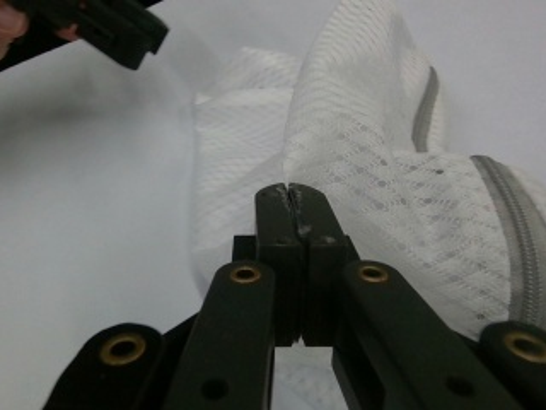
spatial distance point (x=500, y=106) to the grey zipper at (x=517, y=231) (metres): 0.19
point (x=232, y=50) distance from lens (metres): 0.33
distance camera to point (x=26, y=118) (metres): 0.33
farther object (the grey zipper at (x=517, y=231) | point (x=360, y=122)): point (x=360, y=122)
point (x=500, y=106) distance from lens (metres): 0.25
